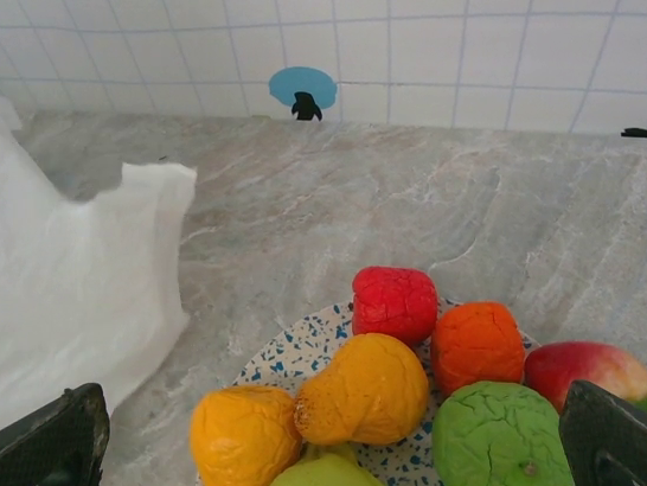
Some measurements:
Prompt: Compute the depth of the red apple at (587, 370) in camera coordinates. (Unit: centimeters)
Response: The camera is separated from the red apple at (587, 370) by 25.0 centimeters.

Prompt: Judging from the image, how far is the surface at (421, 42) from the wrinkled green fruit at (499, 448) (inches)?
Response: Between the surface at (421, 42) and the wrinkled green fruit at (499, 448), the distance is 16.4 inches.

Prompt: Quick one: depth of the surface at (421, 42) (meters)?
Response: The depth of the surface at (421, 42) is 0.493 meters.

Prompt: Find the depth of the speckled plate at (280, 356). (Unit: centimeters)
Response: From the viewpoint of this photo, the speckled plate at (280, 356) is 34.5 centimeters away.

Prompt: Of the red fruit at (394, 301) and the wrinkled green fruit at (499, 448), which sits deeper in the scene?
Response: Depth comparison of the red fruit at (394, 301) and the wrinkled green fruit at (499, 448): the farther is the red fruit.

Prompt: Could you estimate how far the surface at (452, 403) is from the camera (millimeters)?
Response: Measured from the camera, the surface at (452, 403) is 252 millimeters away.

